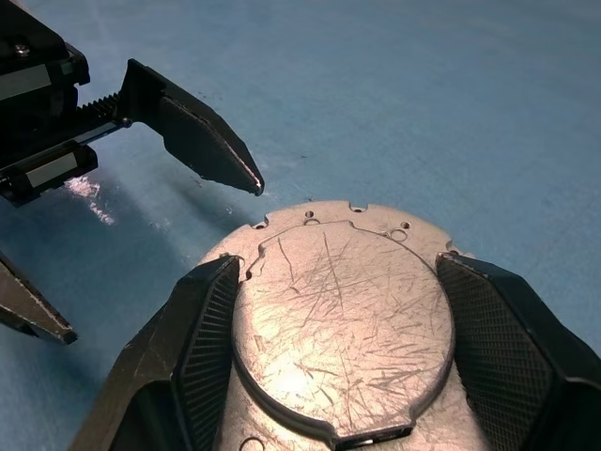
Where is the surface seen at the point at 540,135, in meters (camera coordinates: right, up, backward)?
(0.143, 0.052, -0.215)

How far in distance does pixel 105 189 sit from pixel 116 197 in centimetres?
1.1

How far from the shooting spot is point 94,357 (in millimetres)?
136

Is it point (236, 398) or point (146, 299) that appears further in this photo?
point (146, 299)

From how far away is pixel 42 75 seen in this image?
0.388ft

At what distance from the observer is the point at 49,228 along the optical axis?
0.181m

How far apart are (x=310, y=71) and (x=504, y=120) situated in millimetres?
137

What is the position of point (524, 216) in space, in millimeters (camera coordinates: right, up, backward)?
(108, 4, -174)

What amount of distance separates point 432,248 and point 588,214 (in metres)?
0.116

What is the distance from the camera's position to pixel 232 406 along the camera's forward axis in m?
0.082

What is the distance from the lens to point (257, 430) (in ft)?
0.255

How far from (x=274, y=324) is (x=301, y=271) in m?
0.017

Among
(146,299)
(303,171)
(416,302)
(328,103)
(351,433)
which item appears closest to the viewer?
(351,433)

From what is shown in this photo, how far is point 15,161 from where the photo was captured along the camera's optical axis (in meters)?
0.129

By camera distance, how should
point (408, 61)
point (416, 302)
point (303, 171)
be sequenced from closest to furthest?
point (416, 302)
point (303, 171)
point (408, 61)

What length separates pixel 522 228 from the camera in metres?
0.169

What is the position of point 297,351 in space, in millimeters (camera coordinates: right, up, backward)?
(0, -29, -85)

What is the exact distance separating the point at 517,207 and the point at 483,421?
0.434 ft

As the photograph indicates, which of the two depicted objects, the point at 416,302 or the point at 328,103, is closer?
the point at 416,302

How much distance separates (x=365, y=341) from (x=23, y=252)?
16.8 cm

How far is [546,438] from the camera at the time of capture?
0.201 feet

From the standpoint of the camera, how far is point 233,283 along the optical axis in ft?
0.321

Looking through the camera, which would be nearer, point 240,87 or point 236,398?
point 236,398
